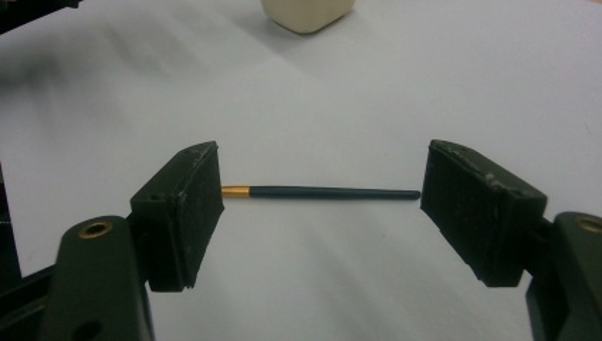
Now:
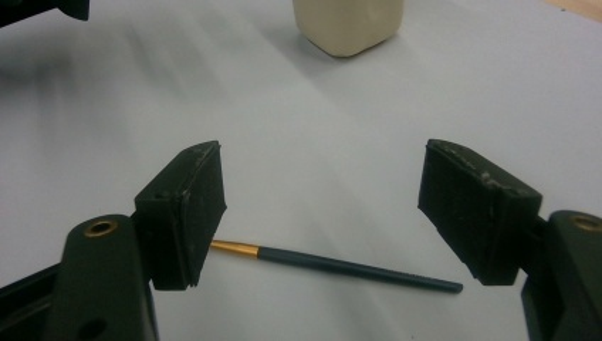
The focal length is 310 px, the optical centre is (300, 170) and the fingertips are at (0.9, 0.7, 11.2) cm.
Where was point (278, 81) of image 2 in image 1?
[253, 59]
